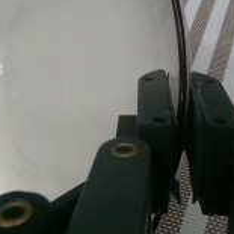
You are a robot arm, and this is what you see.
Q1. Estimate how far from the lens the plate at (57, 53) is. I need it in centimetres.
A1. 17.5 cm

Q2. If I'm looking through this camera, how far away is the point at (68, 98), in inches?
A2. 6.9 in

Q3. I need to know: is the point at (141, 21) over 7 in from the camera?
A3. nope

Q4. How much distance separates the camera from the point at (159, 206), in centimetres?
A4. 7.9 cm

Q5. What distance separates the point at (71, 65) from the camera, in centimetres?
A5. 17.1 cm

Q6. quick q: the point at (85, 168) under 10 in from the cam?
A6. yep

